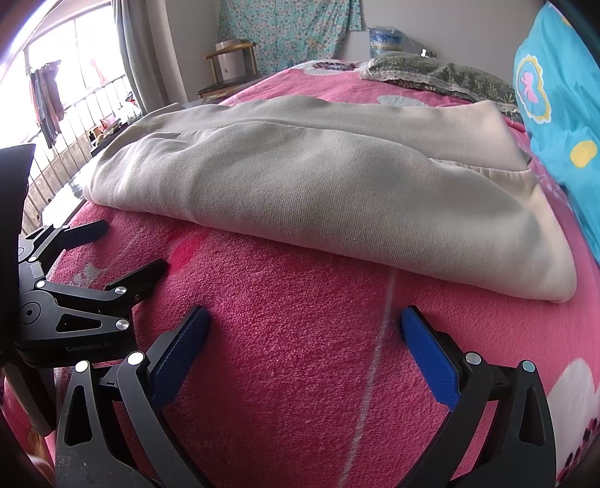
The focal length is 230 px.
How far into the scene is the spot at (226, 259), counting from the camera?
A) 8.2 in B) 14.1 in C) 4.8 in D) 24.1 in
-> C)
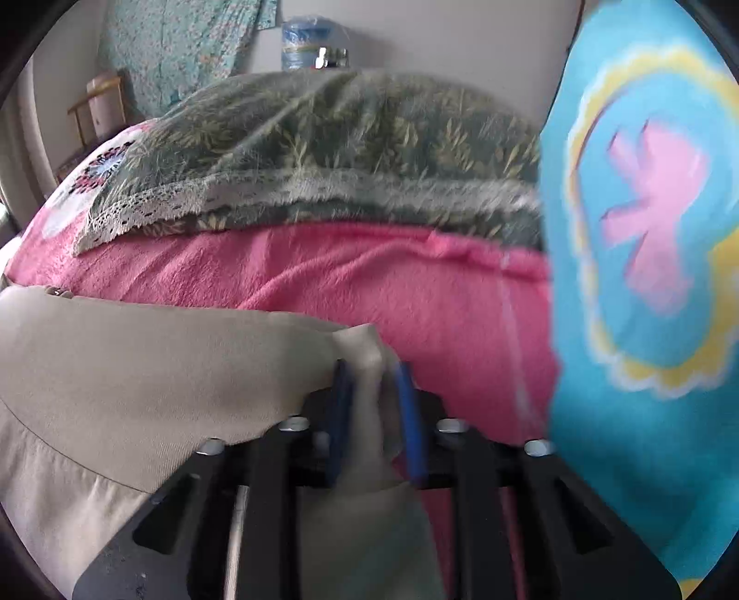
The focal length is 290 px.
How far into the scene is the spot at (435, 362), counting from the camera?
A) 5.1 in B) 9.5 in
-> A)
